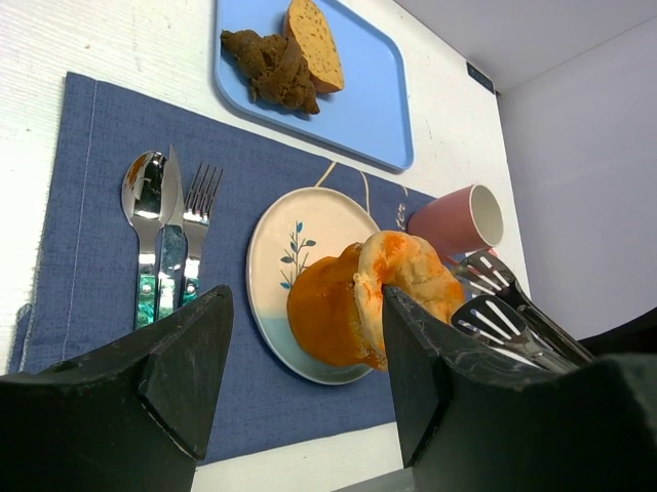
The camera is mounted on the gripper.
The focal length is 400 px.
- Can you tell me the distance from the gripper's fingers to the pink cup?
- 37 centimeters
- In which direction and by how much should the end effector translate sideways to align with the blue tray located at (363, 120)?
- right: 6 centimeters
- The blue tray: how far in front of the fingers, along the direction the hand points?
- 40 centimeters
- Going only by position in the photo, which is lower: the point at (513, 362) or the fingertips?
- the point at (513, 362)
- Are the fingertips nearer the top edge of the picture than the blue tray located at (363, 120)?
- no
